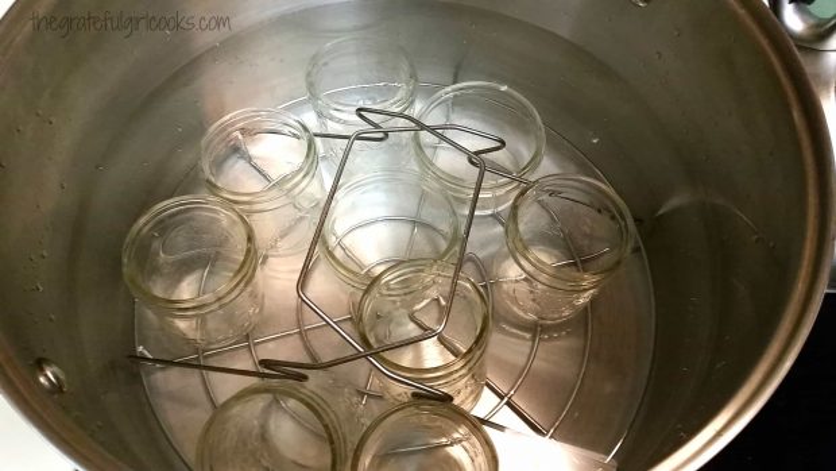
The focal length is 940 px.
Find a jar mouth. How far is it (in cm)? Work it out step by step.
Position in the image: (370, 219)
Edge pixels: (320, 247), (449, 200)
Span in the image = sqrt((449 - 320)**2 + (247 - 200)**2) = 137 px
Physical span ~ 7.0 cm
Depth = focal length * physical span / span in the image = 940 * 7.0 / 137 = 48.0 cm
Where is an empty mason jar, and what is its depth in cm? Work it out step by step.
Position in the image: (558, 250)
Edge pixels: (504, 325), (604, 185)
Span in the image = sqrt((604 - 504)**2 + (325 - 185)**2) = 172 px
Physical span ~ 8.6 cm
Depth = focal length * physical span / span in the image = 940 * 8.6 / 172 = 47.0 cm
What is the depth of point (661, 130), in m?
0.466
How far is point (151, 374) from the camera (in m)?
0.453
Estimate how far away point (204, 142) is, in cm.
48.4
